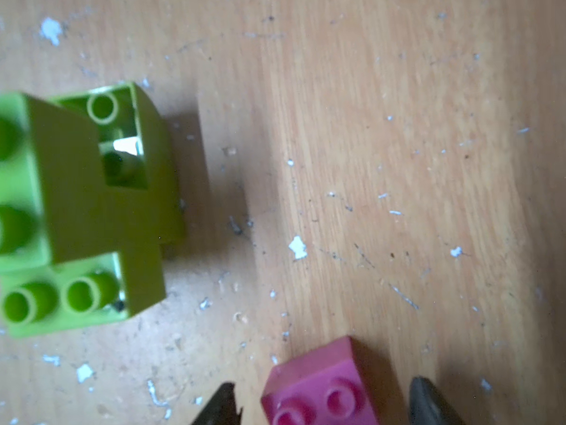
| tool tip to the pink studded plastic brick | 3 mm |
